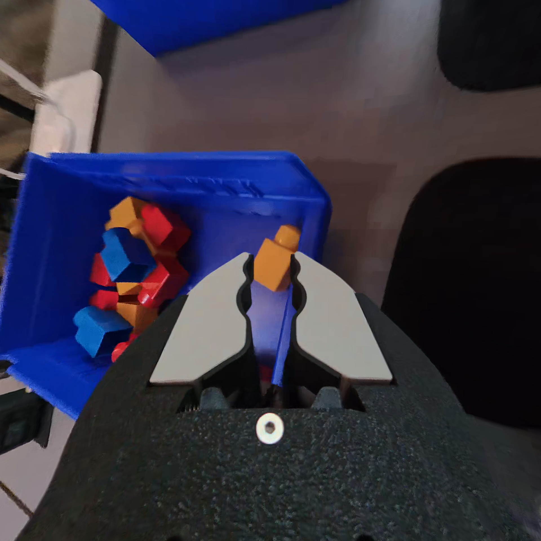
Query: Please verify whether the lens is less than 36 centimetres from the orange block seen at column 273, row 263.
Result: yes
Query: Does the blue bin seen at column 319, row 204 or the grey table seen at column 292, row 111 sit farther from the camera?
Result: the grey table
Query: I'd like the distance from the camera to the spot at column 166, row 57.
Result: 30.9 centimetres
Query: Is the spot at column 512, row 191 or is the spot at column 56, row 305 the farther one from the camera?
Result: the spot at column 56, row 305
